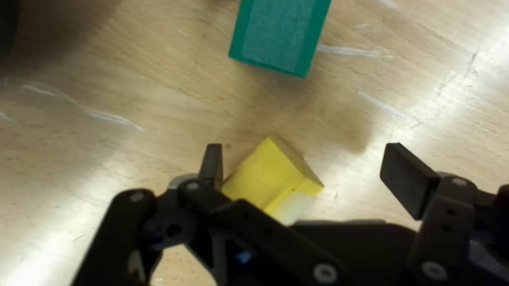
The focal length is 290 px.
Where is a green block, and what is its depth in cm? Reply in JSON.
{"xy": [280, 24], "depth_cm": 12.7}
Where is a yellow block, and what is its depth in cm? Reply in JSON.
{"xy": [274, 180], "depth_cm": 14.0}
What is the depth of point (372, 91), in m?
0.164
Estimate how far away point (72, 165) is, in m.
0.175
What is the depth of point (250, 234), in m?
0.081
